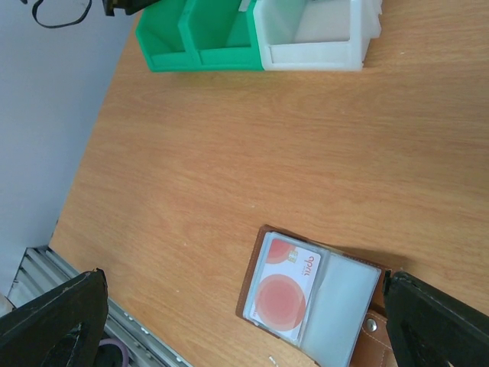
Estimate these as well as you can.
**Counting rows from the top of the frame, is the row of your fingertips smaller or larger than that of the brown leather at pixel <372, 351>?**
Smaller

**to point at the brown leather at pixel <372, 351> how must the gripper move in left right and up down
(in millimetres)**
101 millimetres right, 150 millimetres down

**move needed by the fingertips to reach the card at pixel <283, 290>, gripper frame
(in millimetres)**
39 millimetres right, 157 millimetres down, 152 millimetres forward

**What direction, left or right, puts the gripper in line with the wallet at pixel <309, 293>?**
Right

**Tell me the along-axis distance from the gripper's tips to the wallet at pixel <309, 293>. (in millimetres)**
139 millimetres

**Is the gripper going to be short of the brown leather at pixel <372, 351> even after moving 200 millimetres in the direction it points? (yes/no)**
No

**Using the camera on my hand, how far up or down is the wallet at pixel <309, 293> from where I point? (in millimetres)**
148 millimetres down

